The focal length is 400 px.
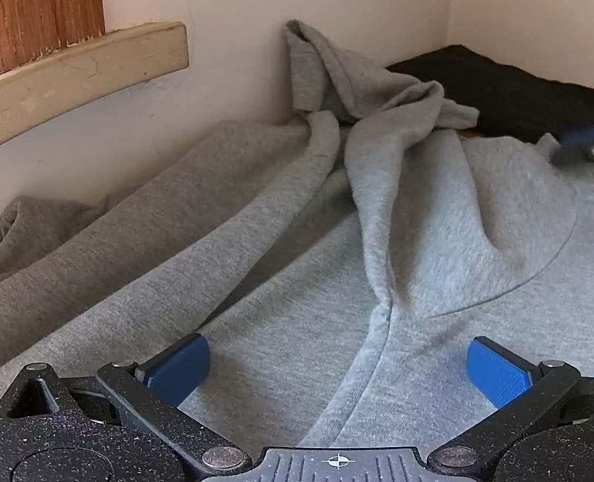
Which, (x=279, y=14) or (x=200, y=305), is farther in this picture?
(x=279, y=14)

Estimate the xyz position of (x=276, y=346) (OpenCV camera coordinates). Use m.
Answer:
(-0.008, 0.041, 0.150)

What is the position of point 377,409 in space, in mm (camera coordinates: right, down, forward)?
(27, 59, 128)

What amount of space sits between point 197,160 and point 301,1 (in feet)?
0.619

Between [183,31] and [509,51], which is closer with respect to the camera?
[183,31]

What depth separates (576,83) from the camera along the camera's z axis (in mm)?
481

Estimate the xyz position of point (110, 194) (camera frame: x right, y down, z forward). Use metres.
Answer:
(-0.120, -0.029, 0.234)

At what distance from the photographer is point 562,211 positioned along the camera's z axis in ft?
0.709

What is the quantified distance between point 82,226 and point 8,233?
0.157 feet

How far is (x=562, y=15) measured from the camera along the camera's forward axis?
438 millimetres

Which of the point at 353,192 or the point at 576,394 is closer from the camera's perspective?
the point at 576,394

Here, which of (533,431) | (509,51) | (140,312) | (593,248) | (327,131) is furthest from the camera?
(509,51)

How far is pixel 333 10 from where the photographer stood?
34.3 centimetres

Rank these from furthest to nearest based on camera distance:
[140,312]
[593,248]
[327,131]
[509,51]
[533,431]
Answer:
[509,51] → [327,131] → [593,248] → [140,312] → [533,431]

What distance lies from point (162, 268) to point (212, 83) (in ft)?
0.542

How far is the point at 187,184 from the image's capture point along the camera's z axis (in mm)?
215

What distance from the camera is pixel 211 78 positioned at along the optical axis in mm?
270

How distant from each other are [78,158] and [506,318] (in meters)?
0.246

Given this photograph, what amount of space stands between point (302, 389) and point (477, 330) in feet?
0.255

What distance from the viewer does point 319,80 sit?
12.08 inches

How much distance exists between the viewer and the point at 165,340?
14.8 centimetres

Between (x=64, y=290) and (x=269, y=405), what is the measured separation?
10.2 centimetres

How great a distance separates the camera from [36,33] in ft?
0.486
